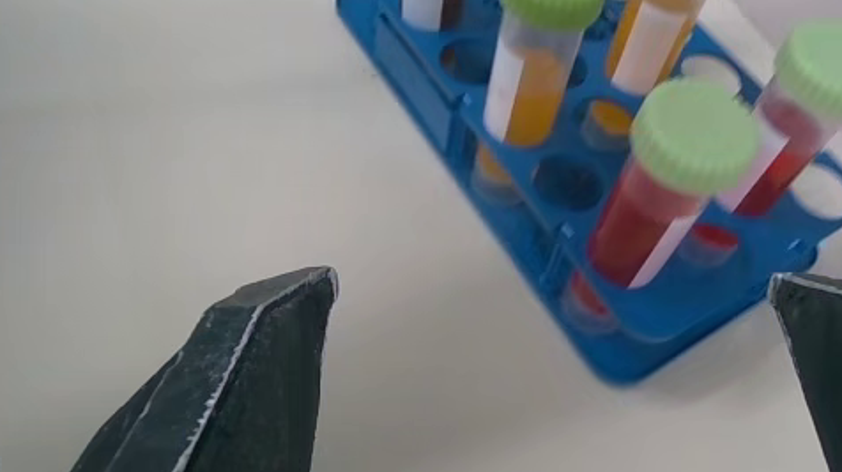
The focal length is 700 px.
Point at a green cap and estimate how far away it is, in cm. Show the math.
Position in the image: (694, 137)
Opposite edges: (639, 110), (748, 164)
Apparent size = √((748 - 639)² + (164 - 110)²) = 122 px
Real size ≈ 3.4 cm
Distance = focal length × real size / apparent size = 700 × 3.4 / 122 = 19.5 cm
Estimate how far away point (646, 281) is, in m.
0.254
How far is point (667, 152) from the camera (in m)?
0.190
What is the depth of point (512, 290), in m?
0.285
